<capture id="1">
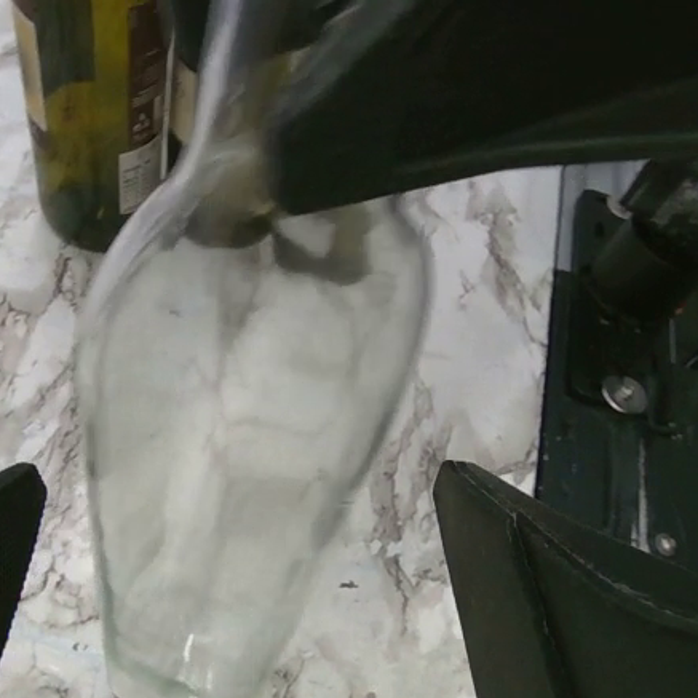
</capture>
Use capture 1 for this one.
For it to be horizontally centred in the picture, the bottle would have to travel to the right.
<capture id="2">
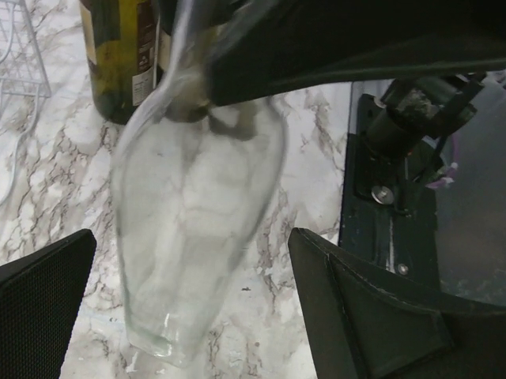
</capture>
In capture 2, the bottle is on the left.
